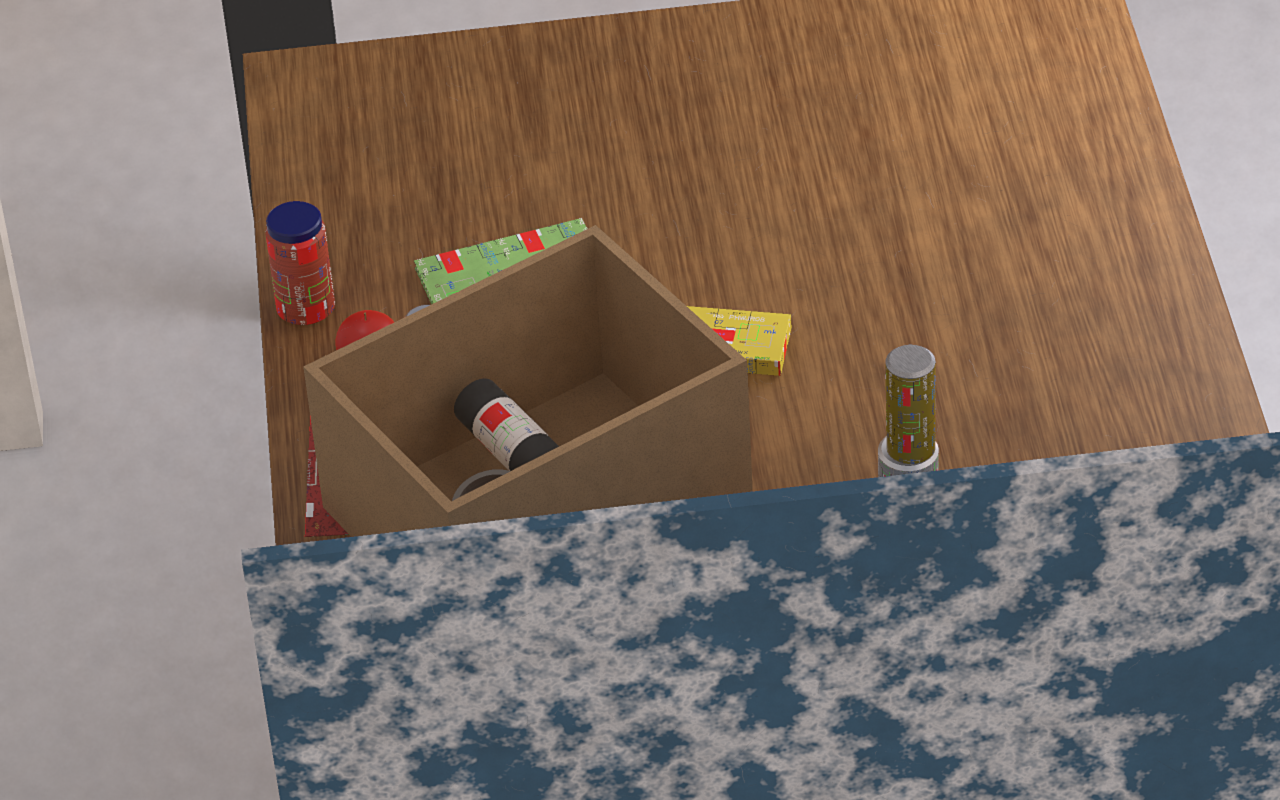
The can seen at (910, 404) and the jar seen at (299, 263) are 0.91 m apart.
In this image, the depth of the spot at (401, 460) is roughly 4.51 m.
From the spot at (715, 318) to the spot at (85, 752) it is 1.33 m.
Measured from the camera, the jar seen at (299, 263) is 4.95 m away.
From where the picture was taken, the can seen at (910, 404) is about 4.39 m away.
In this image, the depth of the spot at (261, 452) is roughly 6.21 m.
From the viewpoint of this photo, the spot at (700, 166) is 5.22 m away.
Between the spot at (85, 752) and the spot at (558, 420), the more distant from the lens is the spot at (85, 752).
